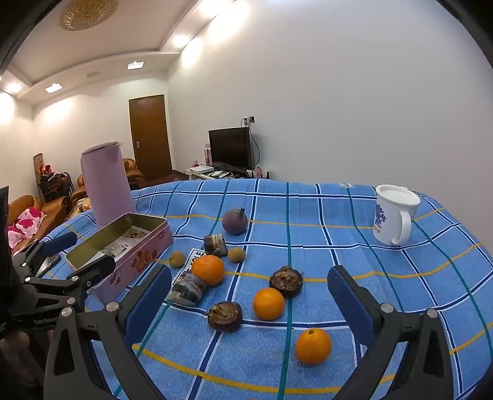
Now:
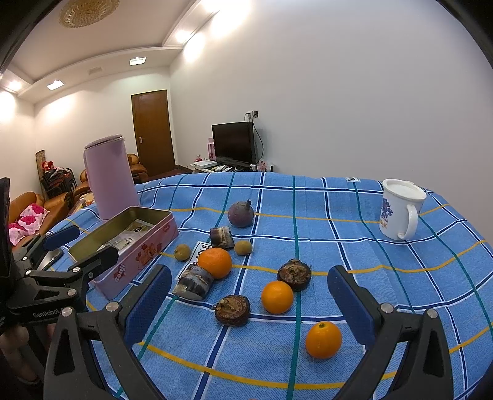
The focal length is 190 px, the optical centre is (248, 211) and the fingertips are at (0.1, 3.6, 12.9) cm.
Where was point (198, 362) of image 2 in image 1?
[191, 366]
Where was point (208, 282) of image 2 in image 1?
[201, 289]
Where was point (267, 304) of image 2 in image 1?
[258, 311]
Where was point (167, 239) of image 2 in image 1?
[162, 246]
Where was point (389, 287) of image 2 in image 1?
[382, 293]
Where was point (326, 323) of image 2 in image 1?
[315, 330]
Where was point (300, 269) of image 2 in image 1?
[292, 276]
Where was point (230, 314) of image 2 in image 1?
[222, 320]
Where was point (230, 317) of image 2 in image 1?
[222, 323]
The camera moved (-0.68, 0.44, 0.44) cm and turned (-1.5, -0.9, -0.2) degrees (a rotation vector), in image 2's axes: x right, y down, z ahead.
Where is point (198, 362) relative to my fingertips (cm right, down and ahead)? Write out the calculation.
Same point in image 1: (191, 366)
Lens distortion: too large to triangulate
Estimated depth ≈ 13.6 cm
Right of the camera ≈ -4.9 cm
Down from the camera ≈ 14.7 cm
From the fingertips = (right, down, depth) - fingertips = (-4.9, 14.7, 13.6) - (0.1, 3.6, 12.9) = (-5.0, 11.1, 0.7) cm
Between the fingers? no
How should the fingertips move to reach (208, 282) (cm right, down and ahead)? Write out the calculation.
Same point in image 1: (201, 289)
Lens distortion: small
Without the rotation = (201, 289) rotated by (1.5, 0.9, 0.2) degrees = (204, 283)
Disparity in x = 204 - 208 = -4 px, too small to triangulate
Estimated depth ≈ 21.4 cm
Right of the camera ≈ -4.8 cm
Down from the camera ≈ 8.6 cm
From the fingertips = (right, down, depth) - fingertips = (-4.8, 8.6, 21.4) - (0.1, 3.6, 12.9) = (-4.9, 5.0, 8.5) cm
Between the fingers? no
